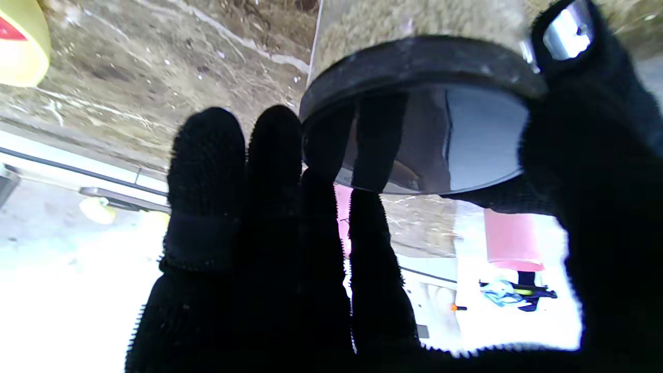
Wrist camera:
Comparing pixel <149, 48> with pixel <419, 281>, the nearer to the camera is pixel <149, 48>.
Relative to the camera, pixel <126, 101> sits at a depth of 26.1 centimetres.
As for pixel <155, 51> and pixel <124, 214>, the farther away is pixel <124, 214>.
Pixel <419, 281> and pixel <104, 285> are 74.6 centimetres apart.
